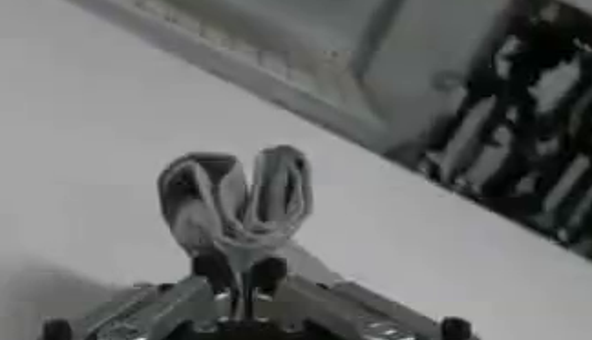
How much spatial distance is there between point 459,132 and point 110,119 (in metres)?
1.013

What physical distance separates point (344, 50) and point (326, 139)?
76.0cm

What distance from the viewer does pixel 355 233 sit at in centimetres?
50.1

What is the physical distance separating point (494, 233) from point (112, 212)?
461 millimetres

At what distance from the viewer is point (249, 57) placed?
107.3 centimetres

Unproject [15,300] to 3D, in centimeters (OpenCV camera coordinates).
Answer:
(-12.1, 5.7, 25.1)

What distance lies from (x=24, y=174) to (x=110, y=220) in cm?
5.6

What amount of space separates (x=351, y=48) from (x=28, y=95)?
41.44 inches

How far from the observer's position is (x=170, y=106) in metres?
0.524

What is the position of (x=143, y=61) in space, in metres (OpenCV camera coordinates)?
(-0.154, -0.109, 0.589)

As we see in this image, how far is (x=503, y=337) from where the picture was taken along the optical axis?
1.564ft

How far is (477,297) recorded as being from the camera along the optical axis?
1.699 ft

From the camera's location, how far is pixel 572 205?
1.363m

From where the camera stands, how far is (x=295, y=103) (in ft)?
3.409

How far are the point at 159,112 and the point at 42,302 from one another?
0.879ft

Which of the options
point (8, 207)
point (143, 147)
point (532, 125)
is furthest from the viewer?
point (532, 125)

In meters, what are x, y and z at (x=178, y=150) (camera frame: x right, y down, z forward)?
(-0.091, -0.015, 0.459)

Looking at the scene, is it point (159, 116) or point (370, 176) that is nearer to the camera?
point (159, 116)

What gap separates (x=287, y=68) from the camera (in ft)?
3.742

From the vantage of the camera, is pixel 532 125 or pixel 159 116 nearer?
pixel 159 116

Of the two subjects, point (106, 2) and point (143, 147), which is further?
point (106, 2)

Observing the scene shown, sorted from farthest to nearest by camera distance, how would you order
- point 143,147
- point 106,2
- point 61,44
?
point 106,2, point 61,44, point 143,147

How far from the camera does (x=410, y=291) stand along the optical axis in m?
0.458
